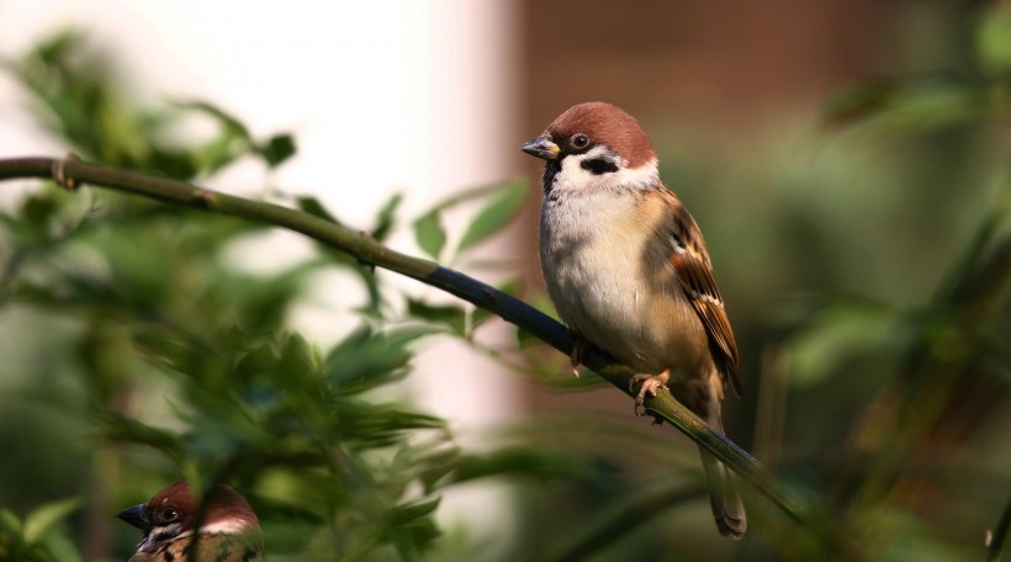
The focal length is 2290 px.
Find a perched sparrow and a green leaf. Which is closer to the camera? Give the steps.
Perched sparrow: at (634, 272), depth ≈ 67.6 cm
Green leaf: at (495, 215), depth ≈ 56.2 cm
Compare the depths: 56.2 < 67.6
Closer to the camera: green leaf
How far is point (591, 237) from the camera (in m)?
0.670
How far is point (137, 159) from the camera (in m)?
0.592
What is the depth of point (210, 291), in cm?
60.5
